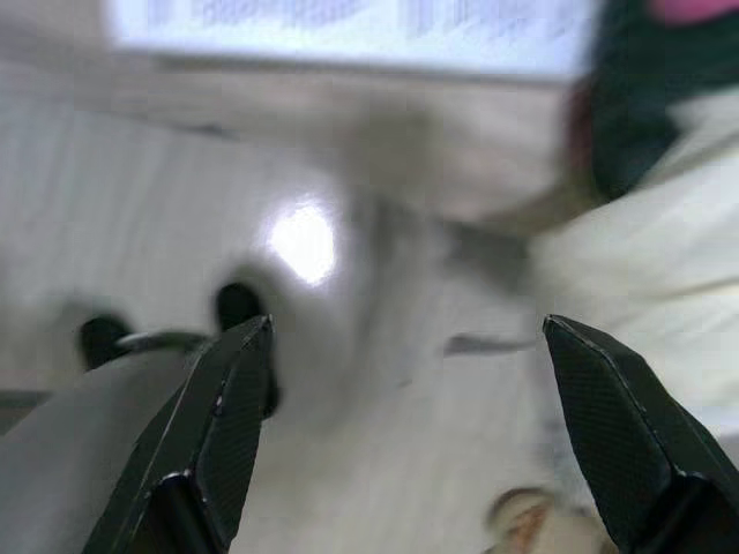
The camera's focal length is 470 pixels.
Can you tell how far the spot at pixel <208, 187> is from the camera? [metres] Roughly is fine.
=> 0.60 metres
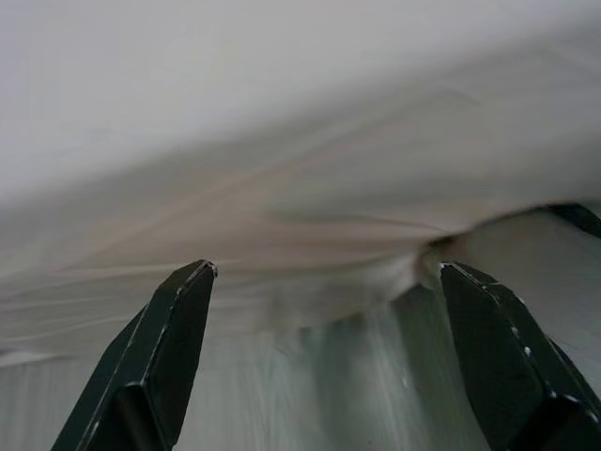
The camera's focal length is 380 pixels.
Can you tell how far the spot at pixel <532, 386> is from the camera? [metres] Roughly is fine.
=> 0.07 metres
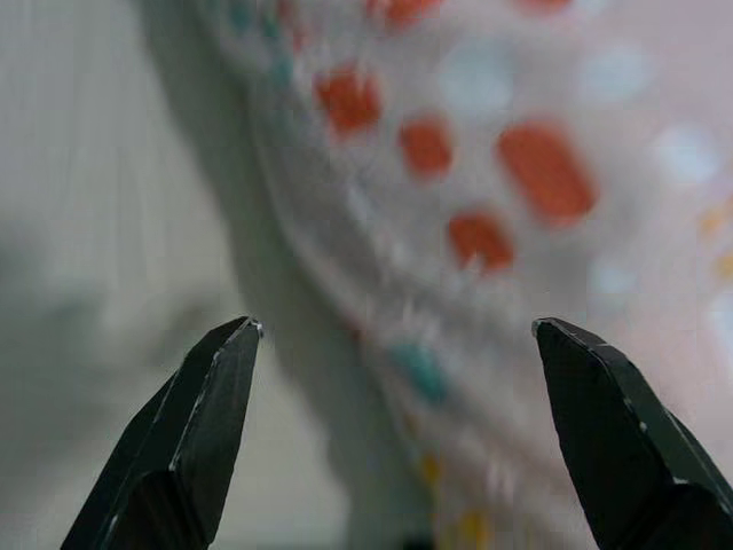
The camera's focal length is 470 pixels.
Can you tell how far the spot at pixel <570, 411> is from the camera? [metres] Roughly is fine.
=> 0.10 metres
